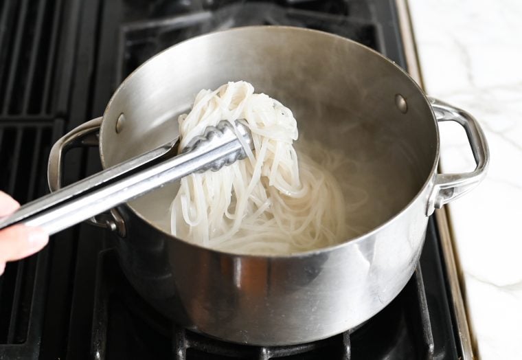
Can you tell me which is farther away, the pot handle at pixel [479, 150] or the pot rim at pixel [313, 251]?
My answer is the pot handle.
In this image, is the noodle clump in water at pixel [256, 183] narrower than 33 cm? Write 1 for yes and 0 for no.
1
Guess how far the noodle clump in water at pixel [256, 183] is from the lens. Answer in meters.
Around 0.809 m.
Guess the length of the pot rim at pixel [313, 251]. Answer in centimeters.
It's about 22.1 cm long.
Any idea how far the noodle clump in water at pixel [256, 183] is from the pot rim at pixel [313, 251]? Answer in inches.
Estimated: 7.5 in.
